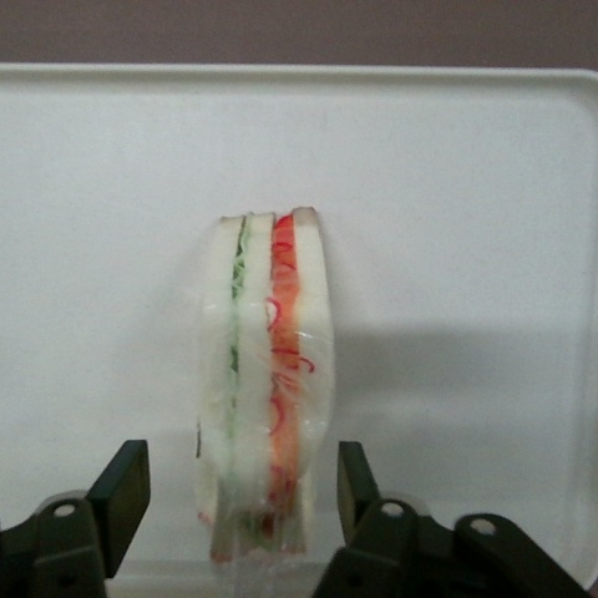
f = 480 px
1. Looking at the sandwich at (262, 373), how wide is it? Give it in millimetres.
Roughly 50 millimetres
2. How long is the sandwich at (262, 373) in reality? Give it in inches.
Roughly 5.7 inches
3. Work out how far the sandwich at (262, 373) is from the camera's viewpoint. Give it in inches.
Roughly 6.8 inches
